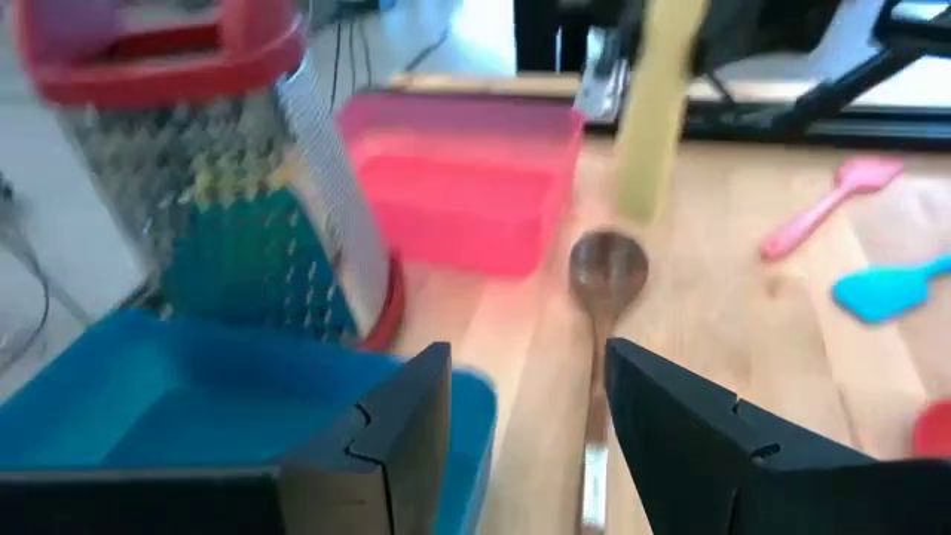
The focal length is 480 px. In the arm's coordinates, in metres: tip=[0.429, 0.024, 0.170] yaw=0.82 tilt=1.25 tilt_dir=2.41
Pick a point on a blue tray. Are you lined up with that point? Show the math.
Blue tray: pixel (173, 394)
Going straight down, the gripper lands: below the image
Offset right in the image ≈ -0.227 m
Offset up in the image ≈ 0.125 m
Image right, in the arm's axes = (cos(yaw), sin(yaw)) = (cos(0.82), sin(0.82)) = (0.682, 0.731)
Image up, in the arm's axes = (-sin(yaw), cos(yaw)) = (-0.731, 0.682)
Move = offset right · image right + offset up · image up = -0.227 · (0.682, 0.731) + 0.125 · (-0.731, 0.682) = (-0.246, -0.081) m
New position = tip + move = (0.429, 0.024) + (-0.246, -0.081) = (0.183, -0.057) m
Distance to move = √((-0.246)² + (-0.081)²) = 0.259 m
Lined up (within 0.02 m)? 0.259 ≥ 0.02, so no
